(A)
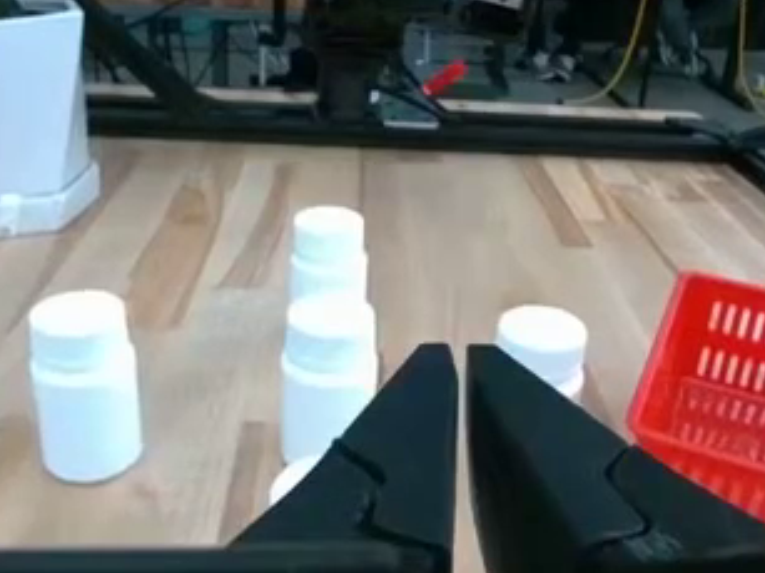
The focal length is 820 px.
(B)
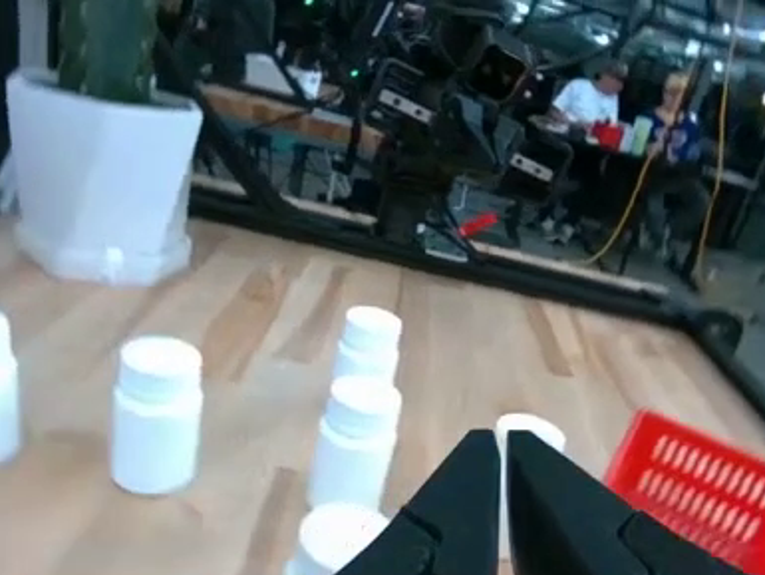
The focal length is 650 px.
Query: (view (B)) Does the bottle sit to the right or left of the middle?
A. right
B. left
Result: B. left
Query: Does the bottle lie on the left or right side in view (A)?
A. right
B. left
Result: B. left
